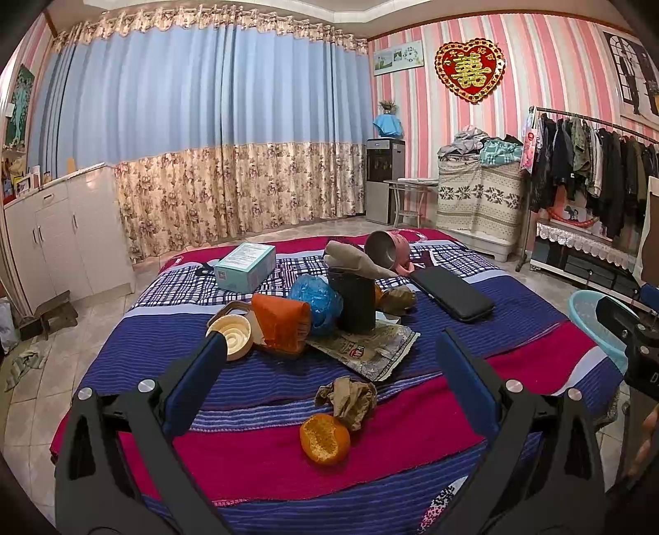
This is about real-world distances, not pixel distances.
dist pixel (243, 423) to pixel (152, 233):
2.30 m
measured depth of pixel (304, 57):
2.14 m
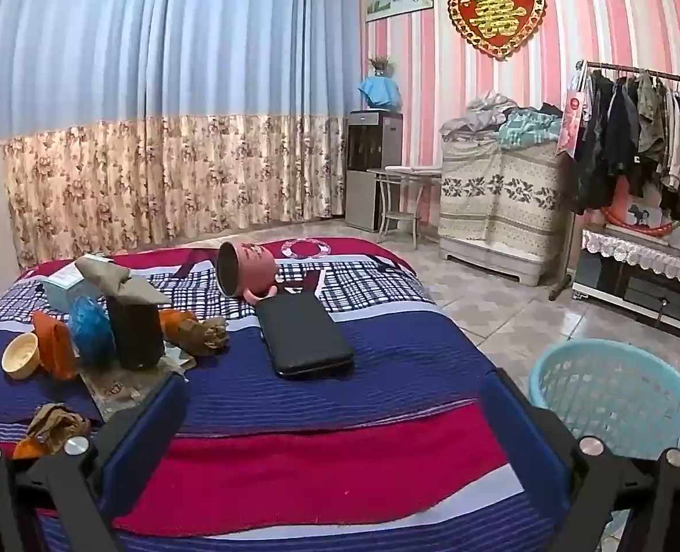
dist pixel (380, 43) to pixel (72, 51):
2.56 m
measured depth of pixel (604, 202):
1.58 m
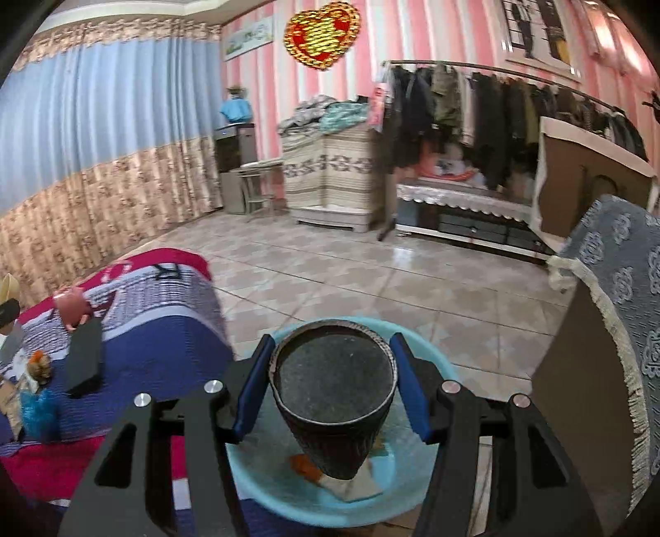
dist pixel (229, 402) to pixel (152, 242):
2.81 m
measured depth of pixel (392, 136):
1.44 m
